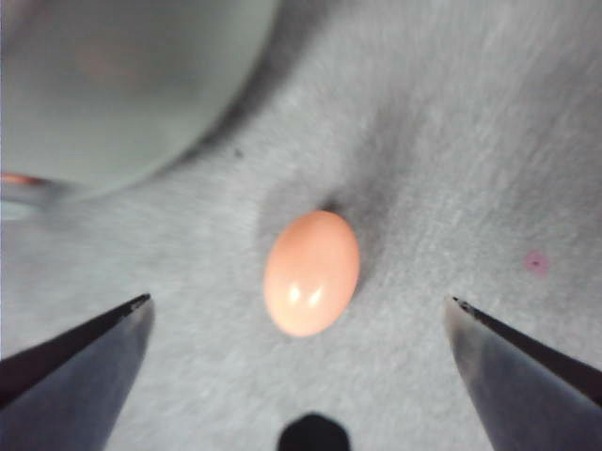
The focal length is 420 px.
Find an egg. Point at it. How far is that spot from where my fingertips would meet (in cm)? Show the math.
Where the fingertips would meet: at (308, 305), depth: about 13.4 cm
Egg: at (312, 267), depth: about 18.7 cm
Ahead = object depth - fingertip depth = 18.7 - 13.4 = 5.3 cm
Right of the fingertips: about 0.2 cm
Down from the fingertips: about -0.7 cm
Distance = sqrt(ahead^2 + right^2 + down^2) = sqrt(5.3^2 + 0.2^2 + (-0.7)^2) = 5.3 cm
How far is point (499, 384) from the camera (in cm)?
10.6
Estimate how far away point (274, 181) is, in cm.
22.7
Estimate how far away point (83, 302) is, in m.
0.247
